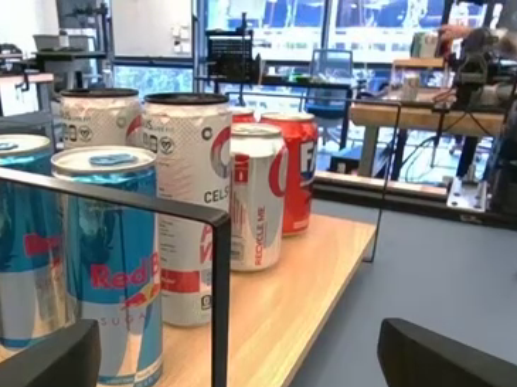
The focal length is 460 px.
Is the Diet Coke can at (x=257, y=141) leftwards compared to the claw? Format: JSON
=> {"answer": false}
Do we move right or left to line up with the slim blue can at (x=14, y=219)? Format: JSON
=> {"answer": "left"}
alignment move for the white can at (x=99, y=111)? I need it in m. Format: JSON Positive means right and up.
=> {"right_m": -0.074, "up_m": 0.045}
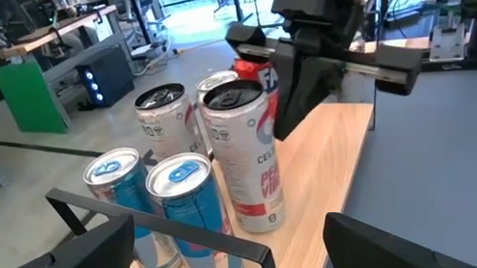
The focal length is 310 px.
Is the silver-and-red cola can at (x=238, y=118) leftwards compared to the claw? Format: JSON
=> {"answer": false}
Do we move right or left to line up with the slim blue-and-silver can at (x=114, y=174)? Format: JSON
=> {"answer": "left"}
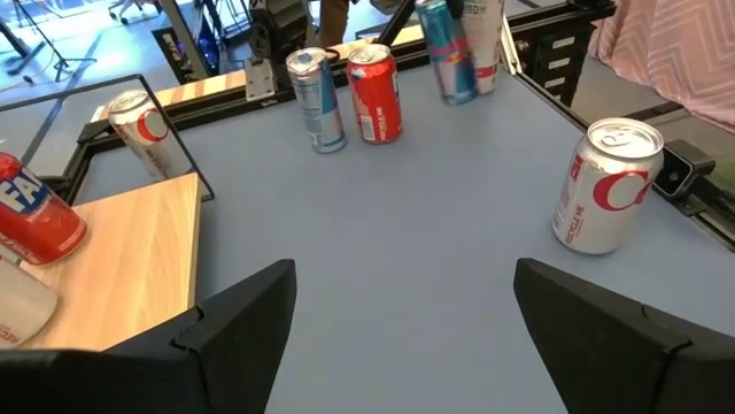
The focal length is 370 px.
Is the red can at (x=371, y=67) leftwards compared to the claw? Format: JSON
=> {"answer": true}
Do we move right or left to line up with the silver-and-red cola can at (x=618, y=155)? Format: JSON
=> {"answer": "right"}
